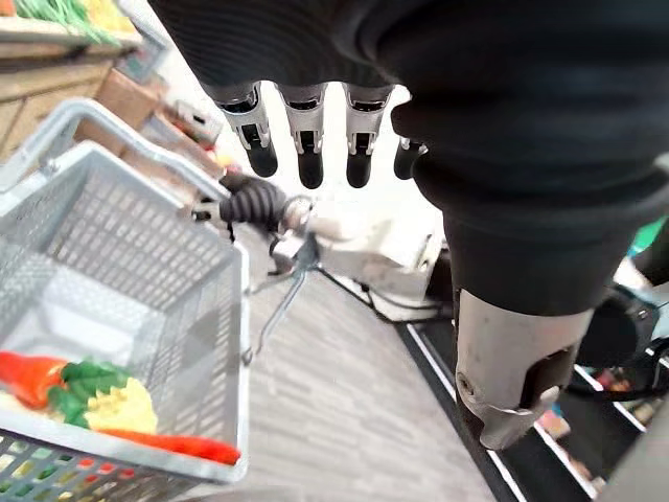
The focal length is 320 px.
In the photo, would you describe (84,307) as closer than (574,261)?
No

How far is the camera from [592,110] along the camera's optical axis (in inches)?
1.80

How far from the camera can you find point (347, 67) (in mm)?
78

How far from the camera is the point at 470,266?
0.256 feet

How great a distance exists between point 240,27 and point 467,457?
2334 mm

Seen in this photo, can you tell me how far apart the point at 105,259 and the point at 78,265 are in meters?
0.035

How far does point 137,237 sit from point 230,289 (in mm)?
166

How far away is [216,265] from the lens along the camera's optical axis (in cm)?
52.9

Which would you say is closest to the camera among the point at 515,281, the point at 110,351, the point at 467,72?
the point at 467,72

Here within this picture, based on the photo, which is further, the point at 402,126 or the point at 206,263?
the point at 206,263

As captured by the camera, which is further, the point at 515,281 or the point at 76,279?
the point at 76,279

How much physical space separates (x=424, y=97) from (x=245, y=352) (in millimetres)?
365

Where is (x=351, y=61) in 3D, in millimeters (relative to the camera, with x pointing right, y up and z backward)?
(2, 47, -75)

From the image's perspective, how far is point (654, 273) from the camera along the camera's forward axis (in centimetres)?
23.0

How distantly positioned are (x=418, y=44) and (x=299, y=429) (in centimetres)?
99.7

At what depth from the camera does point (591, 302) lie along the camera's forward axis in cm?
7.4

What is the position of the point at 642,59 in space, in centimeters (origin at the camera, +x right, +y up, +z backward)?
(4.0, 2.7, -4.1)

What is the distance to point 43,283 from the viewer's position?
43.2cm

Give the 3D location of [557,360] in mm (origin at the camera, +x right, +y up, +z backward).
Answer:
(57, -26, -84)

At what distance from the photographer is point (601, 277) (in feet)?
0.227

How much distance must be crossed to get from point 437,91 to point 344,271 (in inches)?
9.91

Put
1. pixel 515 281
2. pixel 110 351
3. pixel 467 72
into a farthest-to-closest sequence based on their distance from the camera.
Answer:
pixel 110 351 → pixel 515 281 → pixel 467 72

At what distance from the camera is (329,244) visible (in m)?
0.300
